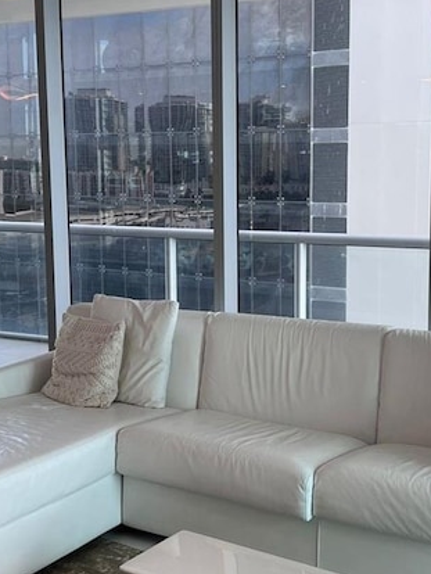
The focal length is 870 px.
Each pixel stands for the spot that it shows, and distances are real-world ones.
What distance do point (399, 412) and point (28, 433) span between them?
1.43 meters

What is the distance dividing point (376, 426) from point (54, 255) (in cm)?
217

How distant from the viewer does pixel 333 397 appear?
11.6 feet

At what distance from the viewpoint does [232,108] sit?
425 cm

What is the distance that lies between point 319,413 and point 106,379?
0.94 meters

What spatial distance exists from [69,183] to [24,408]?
159cm

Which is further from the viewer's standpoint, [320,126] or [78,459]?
[320,126]

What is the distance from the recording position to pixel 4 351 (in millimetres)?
5327

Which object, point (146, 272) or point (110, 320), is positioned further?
point (146, 272)

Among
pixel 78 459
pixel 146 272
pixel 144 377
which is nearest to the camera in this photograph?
pixel 78 459

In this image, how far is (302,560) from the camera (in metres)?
3.07

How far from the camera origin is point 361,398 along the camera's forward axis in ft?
11.4

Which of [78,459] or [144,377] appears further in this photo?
[144,377]

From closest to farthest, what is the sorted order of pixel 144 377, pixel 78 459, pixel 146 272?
pixel 78 459, pixel 144 377, pixel 146 272

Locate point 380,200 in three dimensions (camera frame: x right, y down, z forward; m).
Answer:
(0.80, -0.42, 4.17)

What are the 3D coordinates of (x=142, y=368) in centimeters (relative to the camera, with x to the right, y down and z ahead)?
(-32, 36, 386)

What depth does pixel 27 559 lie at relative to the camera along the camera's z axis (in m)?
3.07

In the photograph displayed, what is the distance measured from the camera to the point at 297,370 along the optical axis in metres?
3.66

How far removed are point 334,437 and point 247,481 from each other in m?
0.47

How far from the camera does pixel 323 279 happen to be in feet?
14.5

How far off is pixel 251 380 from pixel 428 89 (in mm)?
1532

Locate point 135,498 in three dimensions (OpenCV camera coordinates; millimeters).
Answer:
(-318, 839, 3500)

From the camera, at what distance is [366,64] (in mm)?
4037
